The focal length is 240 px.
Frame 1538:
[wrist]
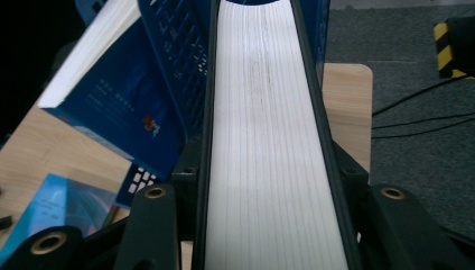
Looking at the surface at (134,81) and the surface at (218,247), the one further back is the surface at (134,81).
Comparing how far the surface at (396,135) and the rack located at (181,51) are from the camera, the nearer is the rack located at (181,51).
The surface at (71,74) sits 23.2 cm from the camera.
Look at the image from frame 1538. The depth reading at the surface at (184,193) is 7.7 cm.
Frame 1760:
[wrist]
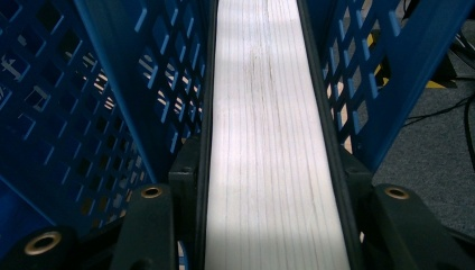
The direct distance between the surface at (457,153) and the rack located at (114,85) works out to 121.9 cm.
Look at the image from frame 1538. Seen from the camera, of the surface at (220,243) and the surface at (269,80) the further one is the surface at (269,80).
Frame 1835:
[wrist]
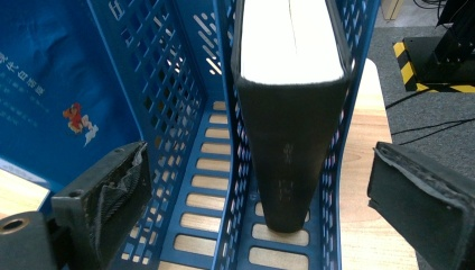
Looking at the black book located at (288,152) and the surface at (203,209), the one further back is the surface at (203,209).
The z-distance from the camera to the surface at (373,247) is 23.7 cm.
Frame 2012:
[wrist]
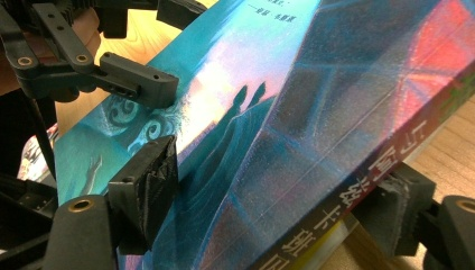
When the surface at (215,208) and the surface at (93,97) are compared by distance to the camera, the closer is the surface at (215,208).
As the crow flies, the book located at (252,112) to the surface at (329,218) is 4.6 cm.
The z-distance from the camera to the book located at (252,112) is 9.5 cm.
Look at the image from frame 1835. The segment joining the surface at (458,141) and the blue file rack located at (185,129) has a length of 109.1 cm.
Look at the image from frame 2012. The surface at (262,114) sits 9.2 cm from the camera.
